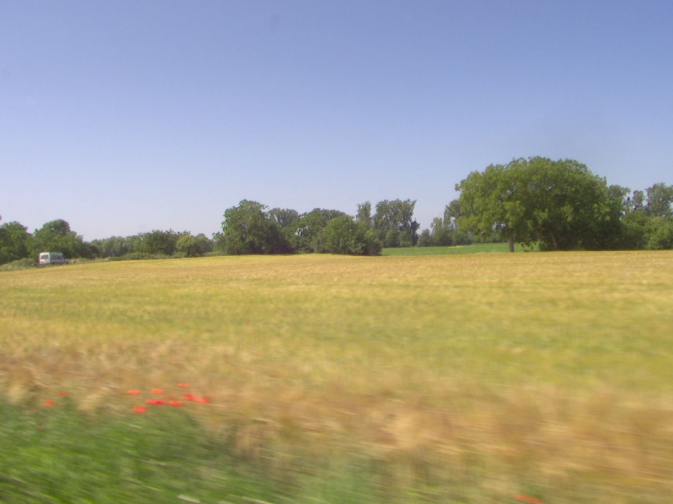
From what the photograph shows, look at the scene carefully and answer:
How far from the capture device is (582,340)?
866 centimetres

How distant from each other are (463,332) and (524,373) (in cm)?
364

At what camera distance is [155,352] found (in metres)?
7.86

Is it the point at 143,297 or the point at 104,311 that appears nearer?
the point at 104,311

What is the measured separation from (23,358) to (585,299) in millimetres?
12418

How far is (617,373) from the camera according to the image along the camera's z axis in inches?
248

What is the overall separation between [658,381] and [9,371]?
7.16m

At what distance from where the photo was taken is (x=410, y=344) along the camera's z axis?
926 cm

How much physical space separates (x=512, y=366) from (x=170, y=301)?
1339 centimetres

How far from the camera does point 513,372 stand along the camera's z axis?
657cm

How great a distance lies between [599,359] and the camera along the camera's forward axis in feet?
25.0

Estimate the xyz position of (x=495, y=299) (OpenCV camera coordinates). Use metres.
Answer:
(4.16, 1.21, 14.51)

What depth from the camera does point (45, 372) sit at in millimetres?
5935

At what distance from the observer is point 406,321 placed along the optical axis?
1134 centimetres

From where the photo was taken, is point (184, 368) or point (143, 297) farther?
point (143, 297)

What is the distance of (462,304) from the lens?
1377cm

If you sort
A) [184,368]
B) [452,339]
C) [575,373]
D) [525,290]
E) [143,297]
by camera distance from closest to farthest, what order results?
1. [575,373]
2. [184,368]
3. [452,339]
4. [525,290]
5. [143,297]

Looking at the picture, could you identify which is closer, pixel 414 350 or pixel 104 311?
pixel 414 350

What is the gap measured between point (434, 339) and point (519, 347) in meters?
1.44

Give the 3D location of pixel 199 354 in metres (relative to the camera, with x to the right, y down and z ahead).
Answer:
(-1.93, 1.39, 7.69)

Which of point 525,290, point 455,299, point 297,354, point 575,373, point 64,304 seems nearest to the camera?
point 575,373

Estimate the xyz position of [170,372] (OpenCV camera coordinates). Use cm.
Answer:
(-200, 140, 658)

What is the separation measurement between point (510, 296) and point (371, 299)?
155 inches
